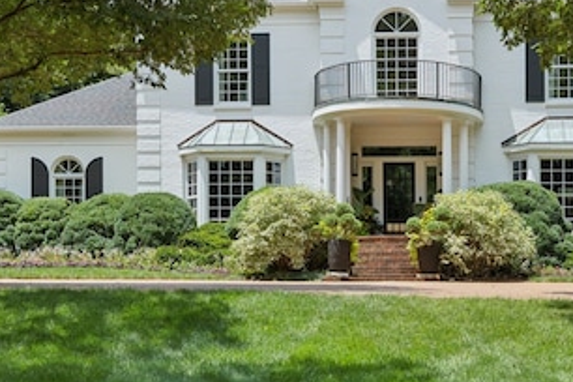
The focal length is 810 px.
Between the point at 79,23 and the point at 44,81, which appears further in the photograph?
the point at 44,81

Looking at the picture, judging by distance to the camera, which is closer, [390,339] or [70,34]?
[390,339]

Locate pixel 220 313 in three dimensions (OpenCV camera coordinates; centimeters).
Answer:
(-67, 126, 835)

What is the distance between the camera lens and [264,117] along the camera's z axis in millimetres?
21498

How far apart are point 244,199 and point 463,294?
30.9ft

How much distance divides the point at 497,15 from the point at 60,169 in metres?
15.3

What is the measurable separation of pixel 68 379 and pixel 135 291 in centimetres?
345

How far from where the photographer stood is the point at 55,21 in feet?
36.7

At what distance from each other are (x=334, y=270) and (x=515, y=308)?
25.2 feet

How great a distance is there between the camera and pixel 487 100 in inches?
815

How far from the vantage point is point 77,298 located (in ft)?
29.8

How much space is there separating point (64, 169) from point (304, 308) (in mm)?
15678

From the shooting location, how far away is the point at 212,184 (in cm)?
2121

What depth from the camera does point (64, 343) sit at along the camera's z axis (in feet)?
24.3

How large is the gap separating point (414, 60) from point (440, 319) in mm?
13393

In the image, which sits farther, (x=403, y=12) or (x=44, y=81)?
(x=403, y=12)

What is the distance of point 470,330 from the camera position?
25.4 ft

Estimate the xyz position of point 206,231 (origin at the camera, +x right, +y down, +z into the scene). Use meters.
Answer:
(-1.82, 0.95, 19.06)

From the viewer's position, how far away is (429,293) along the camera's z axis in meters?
11.2

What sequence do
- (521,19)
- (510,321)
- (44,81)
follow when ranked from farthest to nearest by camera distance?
1. (44,81)
2. (521,19)
3. (510,321)

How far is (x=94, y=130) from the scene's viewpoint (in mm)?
22446

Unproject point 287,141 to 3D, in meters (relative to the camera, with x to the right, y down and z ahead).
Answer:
(0.05, -1.27, 21.27)

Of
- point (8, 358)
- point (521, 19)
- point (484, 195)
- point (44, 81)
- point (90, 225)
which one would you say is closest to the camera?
point (8, 358)
